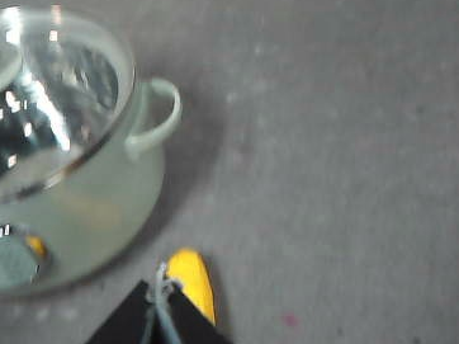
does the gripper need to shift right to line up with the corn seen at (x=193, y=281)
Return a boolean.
True
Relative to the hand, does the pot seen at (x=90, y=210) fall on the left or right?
Left.
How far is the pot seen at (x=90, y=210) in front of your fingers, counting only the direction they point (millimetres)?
283 millimetres.
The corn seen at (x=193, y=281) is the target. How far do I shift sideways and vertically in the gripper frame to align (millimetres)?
23 millimetres to the right, 156 millimetres down.
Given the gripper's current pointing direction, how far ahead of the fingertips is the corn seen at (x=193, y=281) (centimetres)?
27.4 centimetres.
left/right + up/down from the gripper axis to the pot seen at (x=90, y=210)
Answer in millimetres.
54 millimetres to the left, 101 millimetres down.
